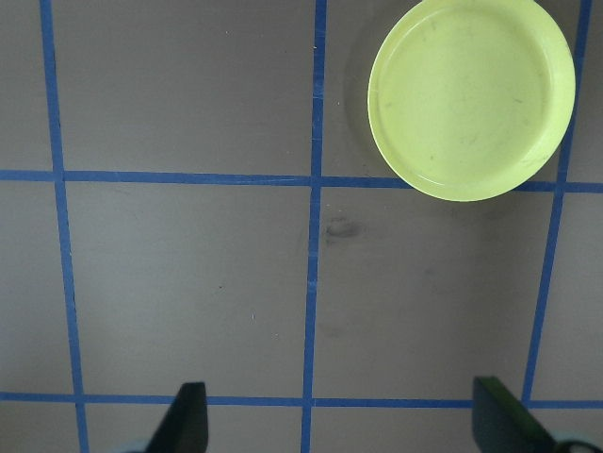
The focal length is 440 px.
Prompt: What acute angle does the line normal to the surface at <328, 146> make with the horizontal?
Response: 90°.

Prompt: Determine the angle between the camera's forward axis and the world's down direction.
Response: 13°.

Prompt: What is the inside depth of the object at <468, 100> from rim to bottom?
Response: 13 mm.

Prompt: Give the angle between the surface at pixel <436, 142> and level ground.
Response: 1°.

